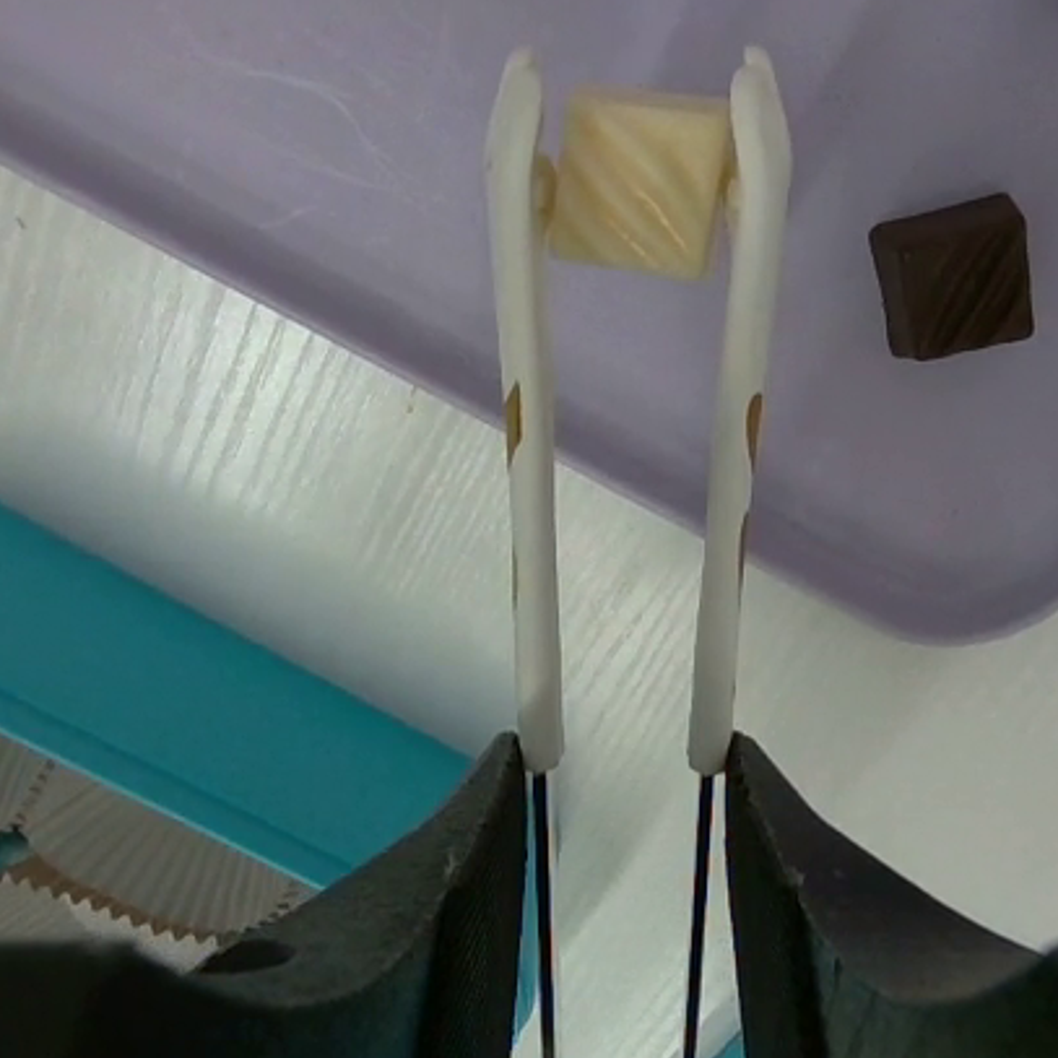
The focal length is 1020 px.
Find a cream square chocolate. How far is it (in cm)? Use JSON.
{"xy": [638, 178], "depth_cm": 13.1}
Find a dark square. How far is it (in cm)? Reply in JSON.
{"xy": [952, 274], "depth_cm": 18.5}
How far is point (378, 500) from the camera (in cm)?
22.9
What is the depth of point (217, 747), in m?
0.213
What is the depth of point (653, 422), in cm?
21.6
